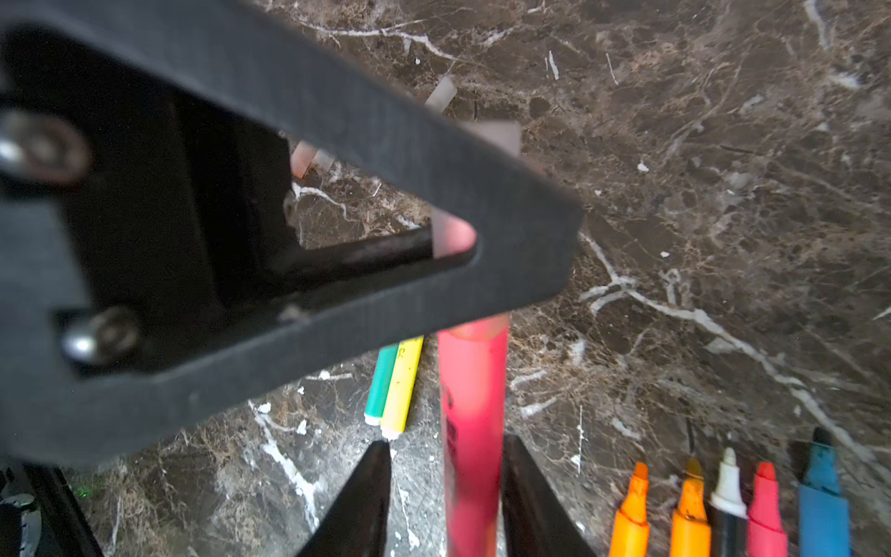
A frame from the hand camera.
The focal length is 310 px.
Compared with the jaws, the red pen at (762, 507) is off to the right.
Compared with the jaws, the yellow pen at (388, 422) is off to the left.
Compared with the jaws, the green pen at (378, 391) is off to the left.
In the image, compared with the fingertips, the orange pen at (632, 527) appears lower.
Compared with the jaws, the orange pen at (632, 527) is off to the right.
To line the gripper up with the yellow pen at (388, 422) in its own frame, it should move 1.5 inches to the left and 3.2 inches down.
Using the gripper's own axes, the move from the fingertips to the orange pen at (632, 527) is 3.8 inches to the right, 3.5 inches down and 1.1 inches forward.
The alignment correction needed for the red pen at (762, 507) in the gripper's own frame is 6.0 inches to the right and 2.8 inches down.
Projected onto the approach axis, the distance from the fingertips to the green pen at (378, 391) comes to 3.7 inches.
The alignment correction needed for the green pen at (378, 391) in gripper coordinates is 1.8 inches to the left and 2.8 inches down.
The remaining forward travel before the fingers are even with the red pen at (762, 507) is 1.0 inches.
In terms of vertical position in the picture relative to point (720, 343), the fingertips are further down.
